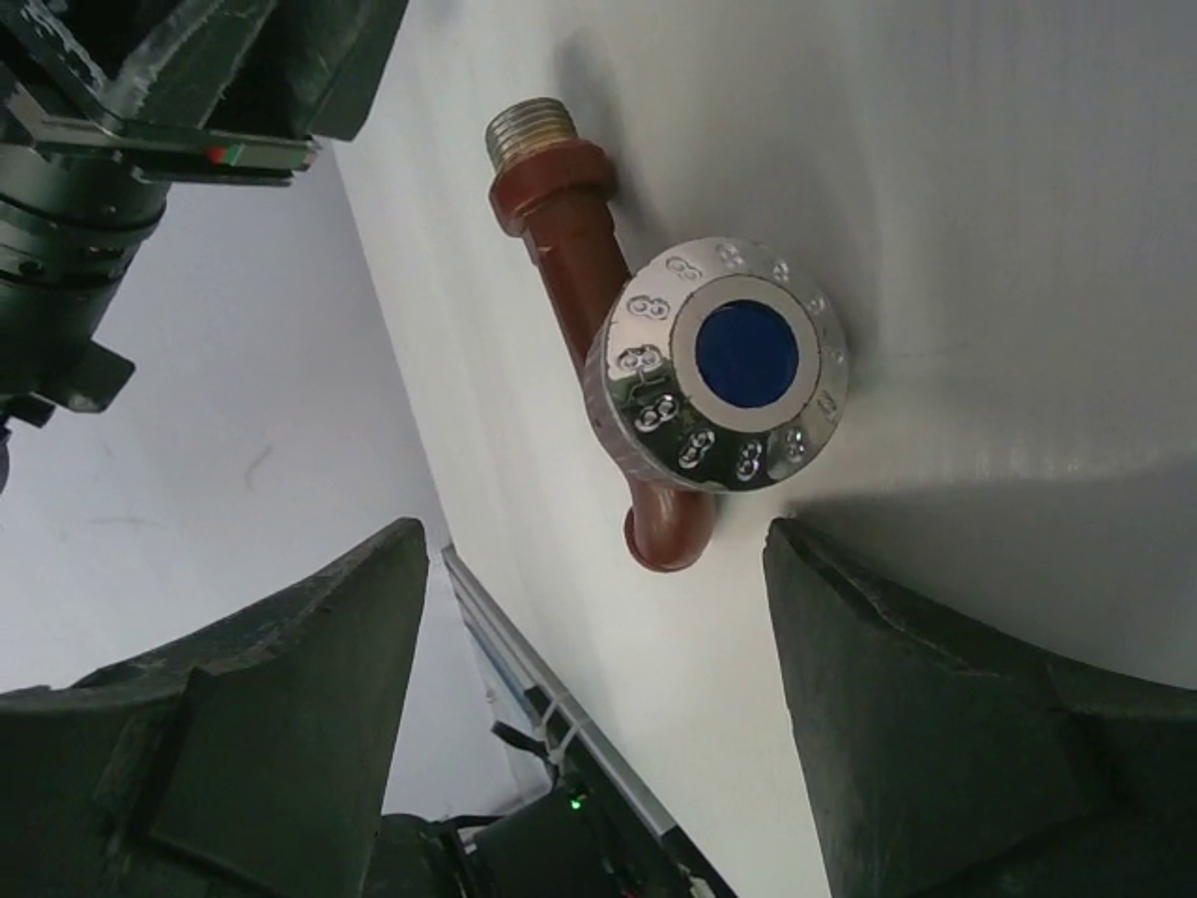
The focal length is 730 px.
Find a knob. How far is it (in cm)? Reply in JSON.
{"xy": [717, 363], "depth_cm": 10.2}
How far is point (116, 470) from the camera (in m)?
0.504
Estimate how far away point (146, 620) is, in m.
0.533
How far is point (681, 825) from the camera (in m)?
0.285
